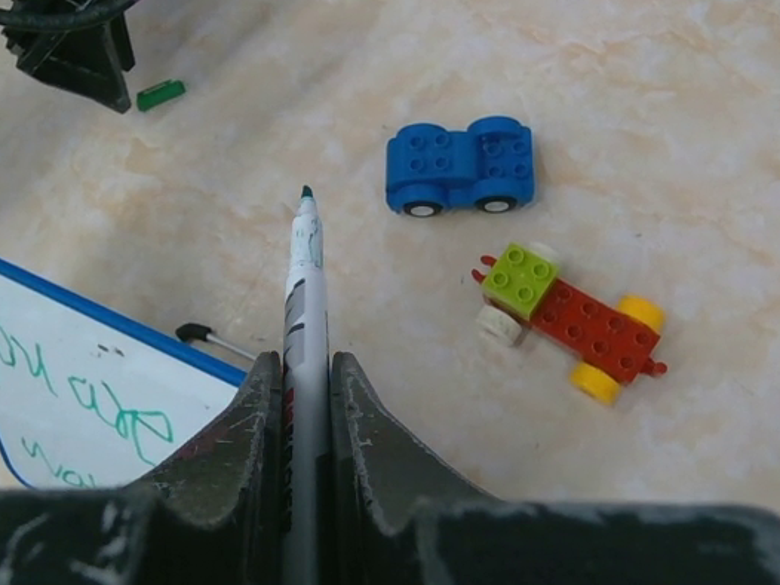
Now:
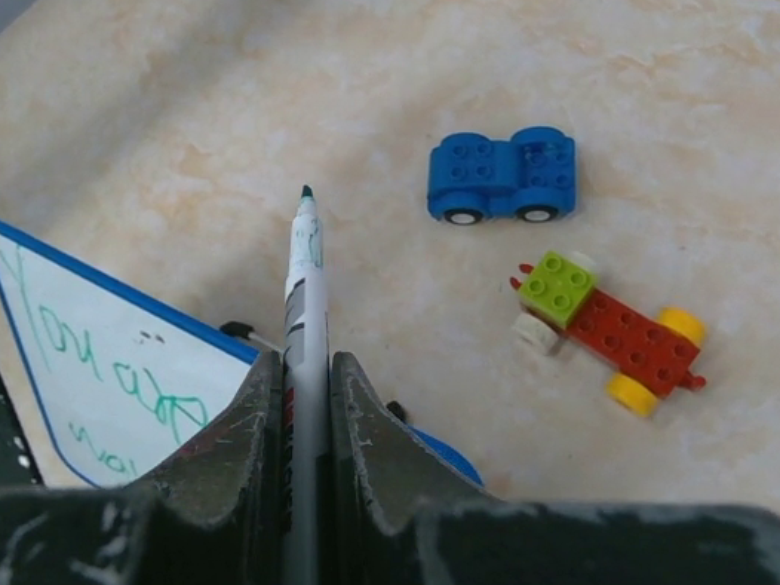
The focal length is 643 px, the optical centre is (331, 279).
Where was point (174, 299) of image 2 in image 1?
[125, 303]
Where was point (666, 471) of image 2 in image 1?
[630, 456]
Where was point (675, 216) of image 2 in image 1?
[630, 203]
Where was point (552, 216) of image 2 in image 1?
[511, 206]
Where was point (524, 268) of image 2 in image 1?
[486, 260]
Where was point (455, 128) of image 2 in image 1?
[411, 118]
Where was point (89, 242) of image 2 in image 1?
[32, 244]
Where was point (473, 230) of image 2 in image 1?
[433, 223]
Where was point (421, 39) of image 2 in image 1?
[373, 27]
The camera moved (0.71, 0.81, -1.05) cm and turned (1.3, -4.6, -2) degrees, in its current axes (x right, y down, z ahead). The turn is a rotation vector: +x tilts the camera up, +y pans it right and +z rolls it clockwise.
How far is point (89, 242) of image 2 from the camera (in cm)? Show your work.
In image 1: (32, 244)
Lens distortion: small
With the camera's turn undone = (32, 244) rotated by (-1.3, 4.6, 2) degrees = (94, 250)
Shift in y = 250 - 242 = 8 px, too small to triangulate
Depth by eye ~ 55.9 cm
